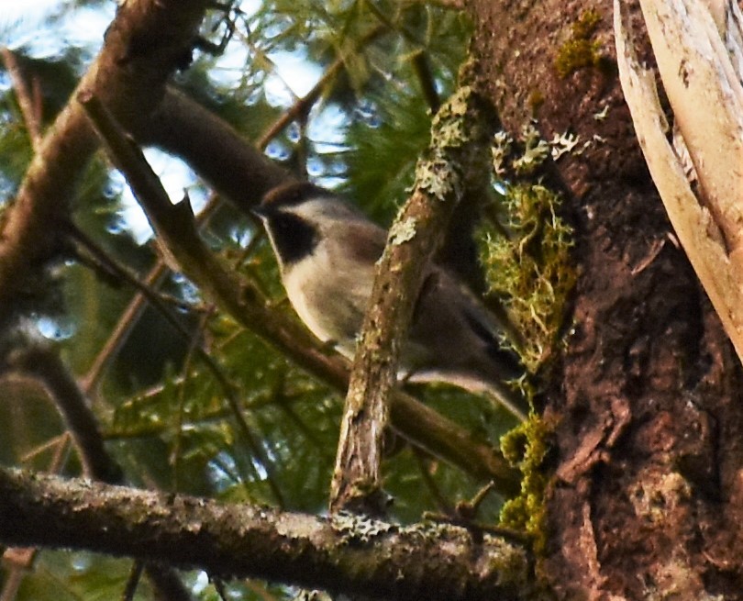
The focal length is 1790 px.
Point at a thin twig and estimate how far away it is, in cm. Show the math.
Location: (281, 326)
Edge pixels: (79, 98), (515, 491)
Apparent span = √((515 − 79)² + (491 − 98)²) = 587 px
Real span ≈ 20.8 cm
Depth = focal length × real span ÷ apparent span = 1790 × 20.8 ÷ 587 = 63.4 cm
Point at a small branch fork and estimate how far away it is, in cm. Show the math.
Location: (404, 292)
Edge pixels: (338, 508), (466, 72)
Apparent span = √((466 − 338)² + (508 − 72)²) = 454 px
Real span ≈ 13.9 cm
Depth = focal length × real span ÷ apparent span = 1790 × 13.9 ÷ 454 = 54.8 cm
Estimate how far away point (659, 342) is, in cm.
49.7
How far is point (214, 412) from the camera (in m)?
0.703
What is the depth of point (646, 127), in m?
0.487
